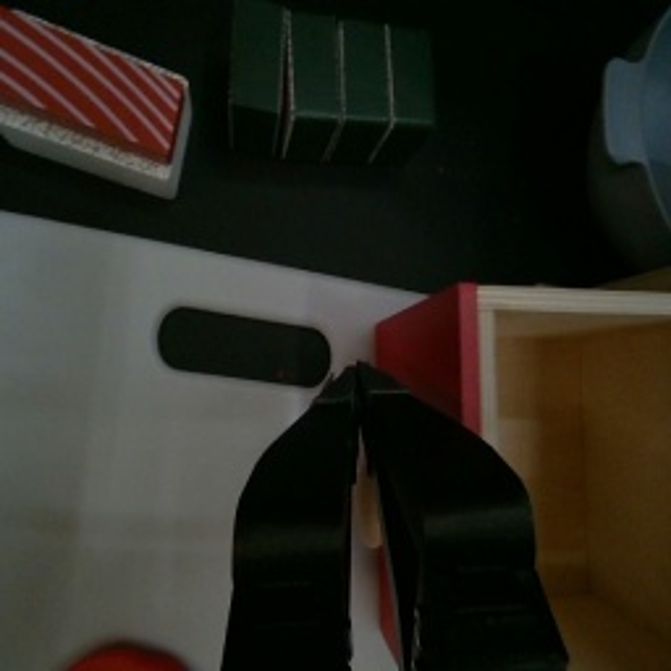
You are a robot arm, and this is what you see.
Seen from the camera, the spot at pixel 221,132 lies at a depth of 21.0 cm.
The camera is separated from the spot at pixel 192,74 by 21.0 cm.
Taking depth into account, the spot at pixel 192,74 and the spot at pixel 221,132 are 2.7 cm apart.
